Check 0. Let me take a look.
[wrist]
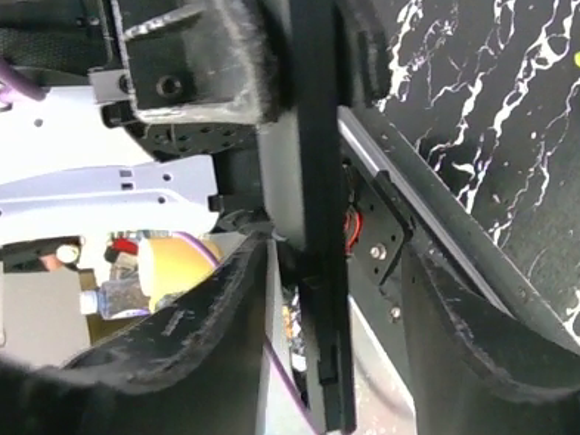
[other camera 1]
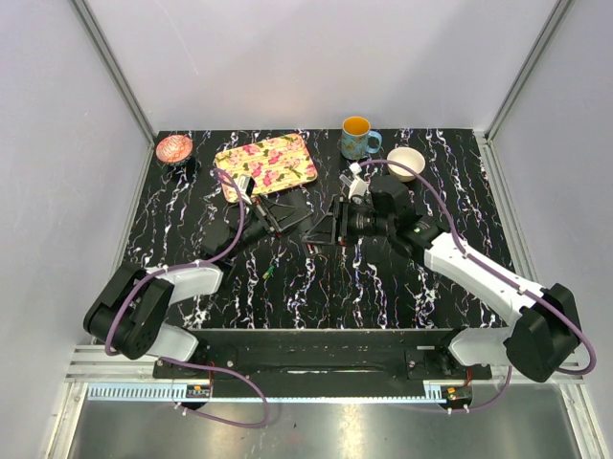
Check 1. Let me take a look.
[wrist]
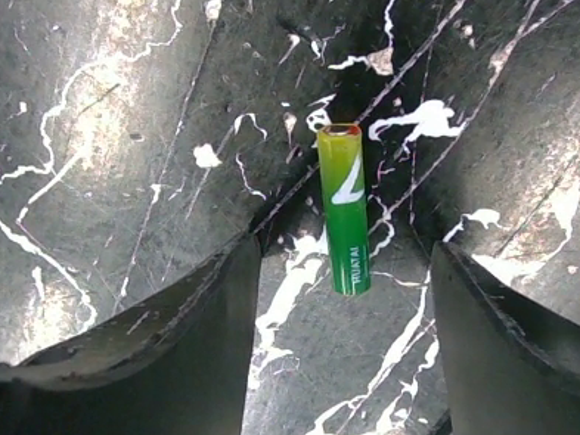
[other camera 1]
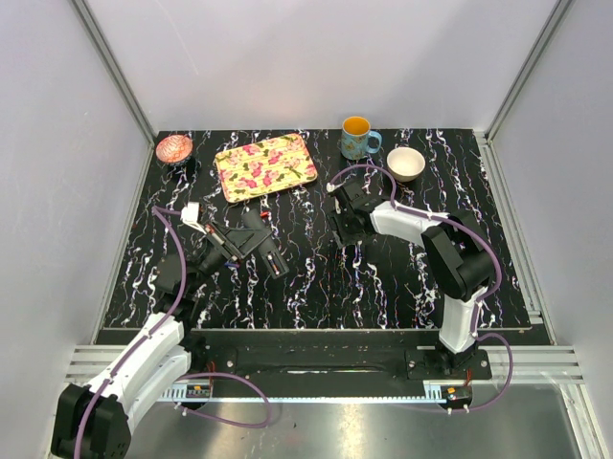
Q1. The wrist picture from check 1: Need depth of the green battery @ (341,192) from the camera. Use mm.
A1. about 134 millimeters

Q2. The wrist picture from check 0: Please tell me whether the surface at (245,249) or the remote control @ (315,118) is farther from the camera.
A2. the surface at (245,249)

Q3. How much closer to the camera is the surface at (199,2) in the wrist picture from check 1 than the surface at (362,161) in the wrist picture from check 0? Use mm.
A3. 412 millimeters

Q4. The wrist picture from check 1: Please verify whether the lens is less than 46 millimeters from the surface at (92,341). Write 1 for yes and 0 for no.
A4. 0

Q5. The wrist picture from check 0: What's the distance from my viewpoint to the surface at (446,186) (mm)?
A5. about 446 millimeters

